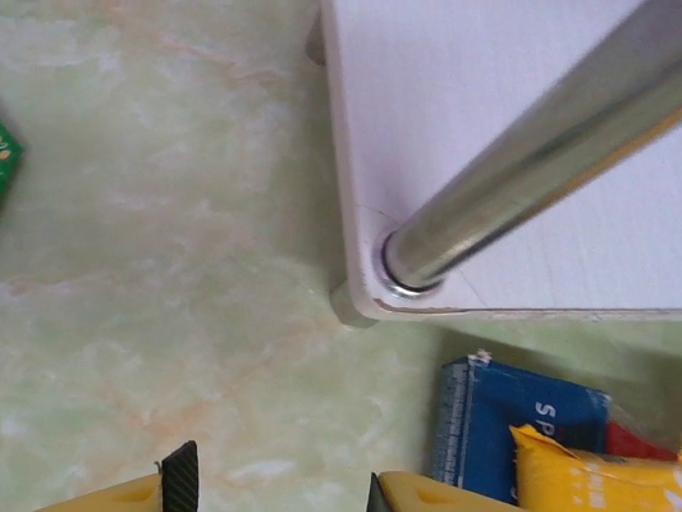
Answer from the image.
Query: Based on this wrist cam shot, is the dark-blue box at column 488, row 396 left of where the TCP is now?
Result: No.
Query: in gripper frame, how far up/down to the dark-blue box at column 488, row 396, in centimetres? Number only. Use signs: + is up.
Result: -7.2
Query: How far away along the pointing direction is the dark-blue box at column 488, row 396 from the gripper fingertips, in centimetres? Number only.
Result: 11.0
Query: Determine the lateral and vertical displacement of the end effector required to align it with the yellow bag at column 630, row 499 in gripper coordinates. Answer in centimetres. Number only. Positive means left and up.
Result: (-13.5, -8.8)
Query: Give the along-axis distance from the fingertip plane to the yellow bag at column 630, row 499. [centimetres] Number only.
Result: 6.7
